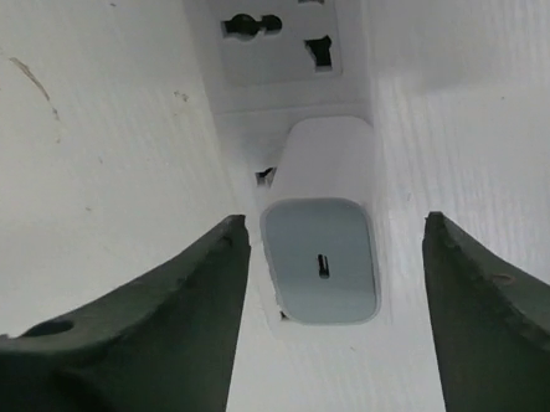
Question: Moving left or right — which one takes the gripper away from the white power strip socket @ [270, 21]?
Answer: Right

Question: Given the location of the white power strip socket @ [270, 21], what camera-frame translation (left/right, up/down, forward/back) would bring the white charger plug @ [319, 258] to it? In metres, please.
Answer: Left: 0.014 metres, up: 0.064 metres, forward: 0.011 metres

